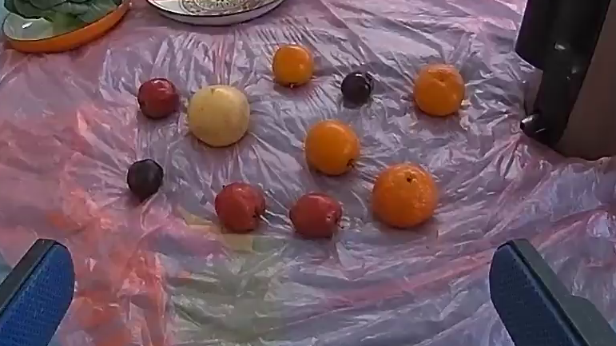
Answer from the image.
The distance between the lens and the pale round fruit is 383 millimetres.
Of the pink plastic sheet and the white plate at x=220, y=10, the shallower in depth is the pink plastic sheet.
